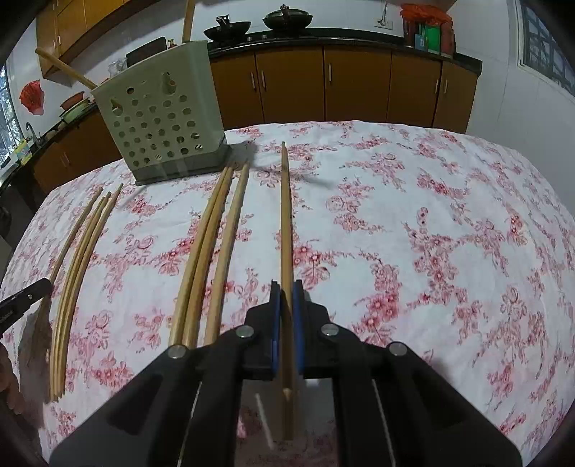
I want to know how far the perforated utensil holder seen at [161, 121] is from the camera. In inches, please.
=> 7.1 inches
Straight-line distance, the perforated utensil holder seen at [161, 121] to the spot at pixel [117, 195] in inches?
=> 5.0 inches
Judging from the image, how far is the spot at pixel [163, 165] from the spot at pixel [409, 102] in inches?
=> 59.6 inches
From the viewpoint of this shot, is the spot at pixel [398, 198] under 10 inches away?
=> Yes
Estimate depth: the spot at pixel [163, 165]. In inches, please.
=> 8.7 inches
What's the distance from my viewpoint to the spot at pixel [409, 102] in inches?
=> 42.9 inches
